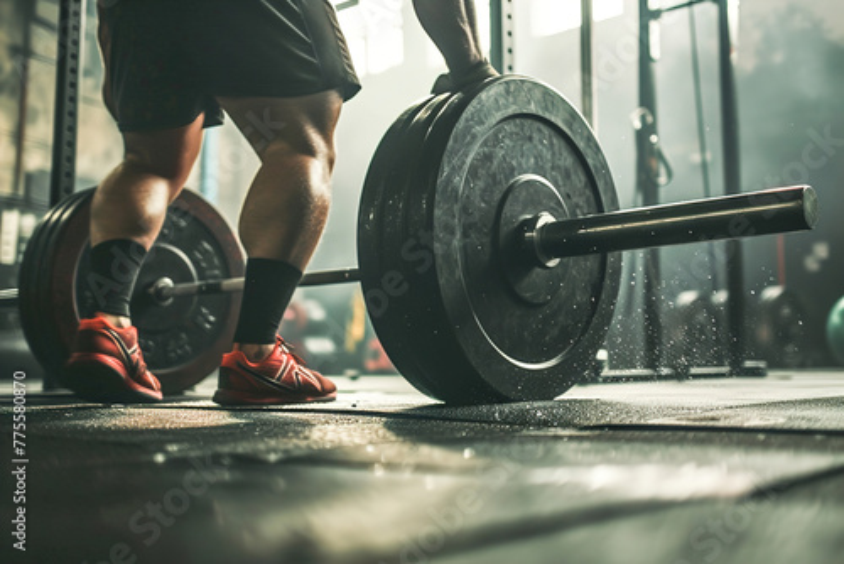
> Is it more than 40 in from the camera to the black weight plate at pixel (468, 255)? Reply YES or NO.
YES
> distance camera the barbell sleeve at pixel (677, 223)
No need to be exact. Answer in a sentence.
The barbell sleeve at pixel (677, 223) appears at a camera distance of 177 cm.
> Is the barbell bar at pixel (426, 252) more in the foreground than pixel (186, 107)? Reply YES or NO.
YES
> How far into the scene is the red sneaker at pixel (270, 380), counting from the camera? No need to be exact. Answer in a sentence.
The estimated depth of the red sneaker at pixel (270, 380) from the camera is 194 cm.
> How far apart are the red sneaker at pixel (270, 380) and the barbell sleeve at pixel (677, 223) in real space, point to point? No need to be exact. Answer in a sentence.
Going straight from the red sneaker at pixel (270, 380) to the barbell sleeve at pixel (677, 223) covers 69 cm.
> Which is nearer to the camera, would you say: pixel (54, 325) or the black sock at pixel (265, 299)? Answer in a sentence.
Weighing pixel (54, 325) against the black sock at pixel (265, 299) for camera distance, the nearer is the black sock at pixel (265, 299).
